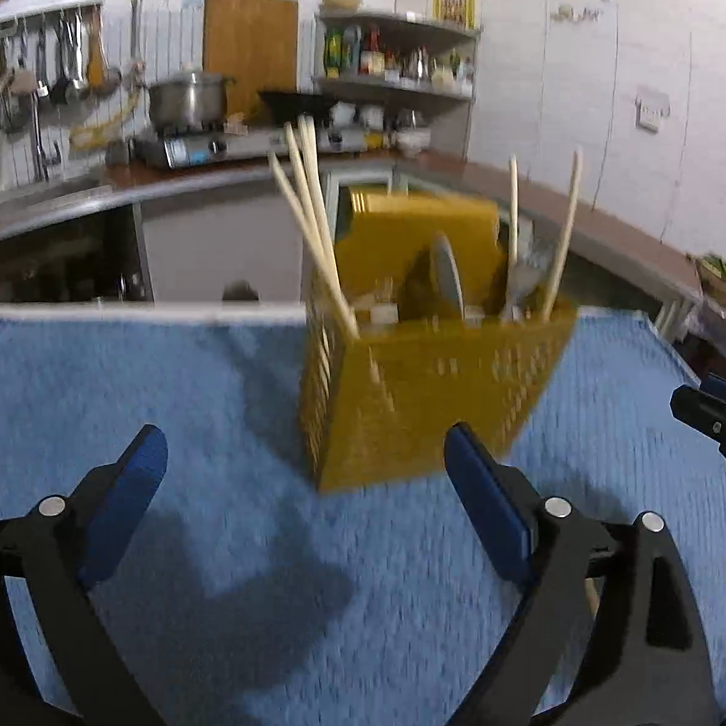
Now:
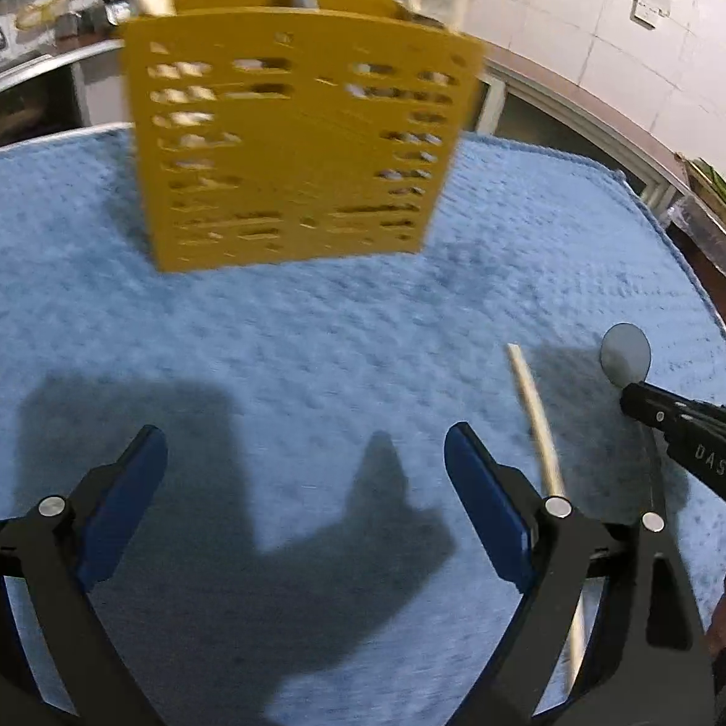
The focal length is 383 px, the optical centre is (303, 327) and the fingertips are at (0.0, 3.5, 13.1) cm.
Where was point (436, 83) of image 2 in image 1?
[540, 359]
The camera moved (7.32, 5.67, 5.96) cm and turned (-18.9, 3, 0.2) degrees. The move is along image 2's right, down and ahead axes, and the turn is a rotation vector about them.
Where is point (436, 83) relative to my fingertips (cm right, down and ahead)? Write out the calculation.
Same point in image 1: (540, 359)
Lens distortion: too large to triangulate
Estimated depth ≈ 13.3 cm
Right of the camera ≈ 5.7 cm
Down from the camera ≈ -10.5 cm
Offset = (right, down, depth) − fingertips = (5.7, -10.5, 13.3) − (0.0, 3.5, 13.1) = (5.7, -14.0, 0.2) cm
Between the fingers? no
